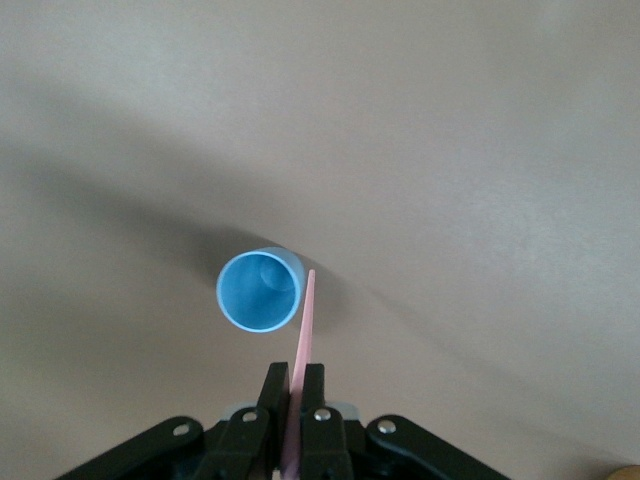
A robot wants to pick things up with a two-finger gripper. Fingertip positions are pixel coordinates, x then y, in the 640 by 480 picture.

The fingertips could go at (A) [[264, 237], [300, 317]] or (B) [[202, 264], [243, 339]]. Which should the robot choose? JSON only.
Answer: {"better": "A", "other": "slips"}

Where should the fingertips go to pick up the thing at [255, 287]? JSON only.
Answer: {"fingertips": [[234, 252], [295, 317]]}

